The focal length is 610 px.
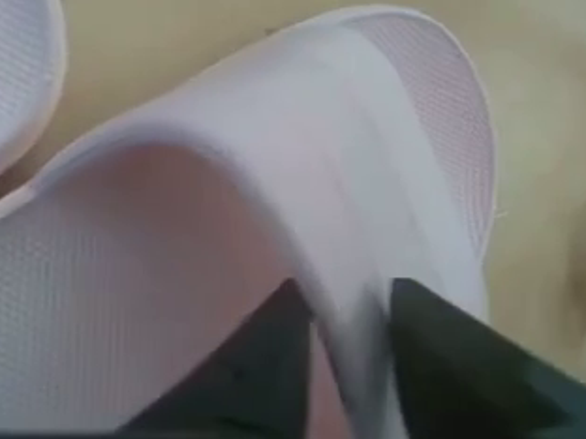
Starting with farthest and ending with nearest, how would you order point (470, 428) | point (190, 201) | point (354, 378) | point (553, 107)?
point (553, 107) > point (190, 201) > point (354, 378) > point (470, 428)

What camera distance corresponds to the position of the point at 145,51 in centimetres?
14.4

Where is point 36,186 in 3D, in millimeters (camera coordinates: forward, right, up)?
(111, -48, 6)

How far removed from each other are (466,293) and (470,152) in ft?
0.166

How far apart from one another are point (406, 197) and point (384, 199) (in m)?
0.012

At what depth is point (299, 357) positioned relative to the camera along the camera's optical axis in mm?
86

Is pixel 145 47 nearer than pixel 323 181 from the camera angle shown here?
No

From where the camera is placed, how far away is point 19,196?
0.110 m

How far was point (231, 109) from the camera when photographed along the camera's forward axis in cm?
10.3

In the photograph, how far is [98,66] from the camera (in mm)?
137

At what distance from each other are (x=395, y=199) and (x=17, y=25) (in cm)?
8.2

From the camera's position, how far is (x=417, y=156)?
0.485ft

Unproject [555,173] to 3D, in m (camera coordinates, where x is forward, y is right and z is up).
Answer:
(0.238, 0.102, 0.018)

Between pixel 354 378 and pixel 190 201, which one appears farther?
pixel 190 201

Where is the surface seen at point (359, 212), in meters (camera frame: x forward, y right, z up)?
(0.111, 0.012, 0.001)

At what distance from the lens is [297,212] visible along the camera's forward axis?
0.317 ft

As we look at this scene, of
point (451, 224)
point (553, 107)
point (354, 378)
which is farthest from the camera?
point (553, 107)

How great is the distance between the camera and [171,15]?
14.9 centimetres

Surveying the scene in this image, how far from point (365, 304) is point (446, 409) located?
0.030 meters

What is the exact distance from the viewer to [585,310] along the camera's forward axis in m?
0.239

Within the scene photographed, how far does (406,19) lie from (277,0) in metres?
0.036

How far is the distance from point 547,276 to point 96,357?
0.564 feet

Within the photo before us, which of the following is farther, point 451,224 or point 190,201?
point 451,224
